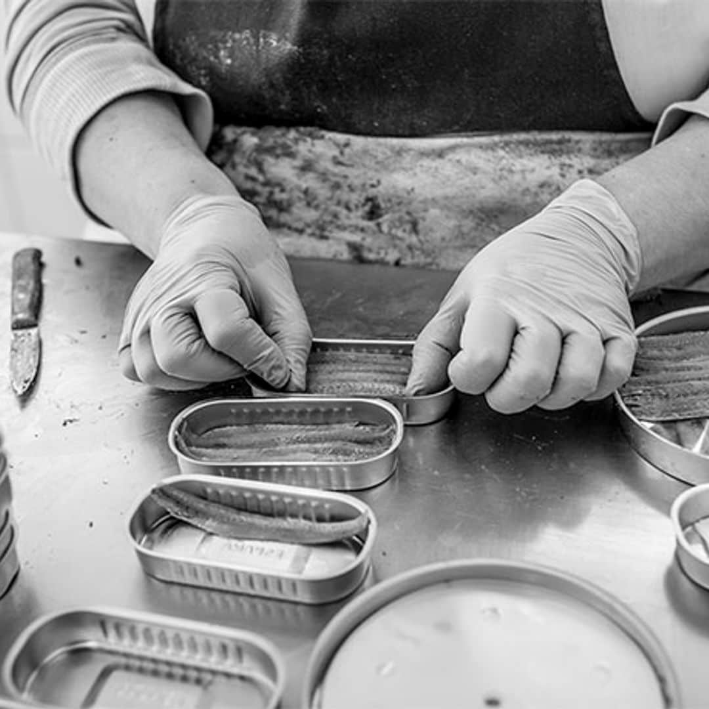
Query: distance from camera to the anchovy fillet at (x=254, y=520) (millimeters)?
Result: 697 mm
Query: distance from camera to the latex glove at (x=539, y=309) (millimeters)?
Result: 739 mm
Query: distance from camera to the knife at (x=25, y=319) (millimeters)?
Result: 872 mm
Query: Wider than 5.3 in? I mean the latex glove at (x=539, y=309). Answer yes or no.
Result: no
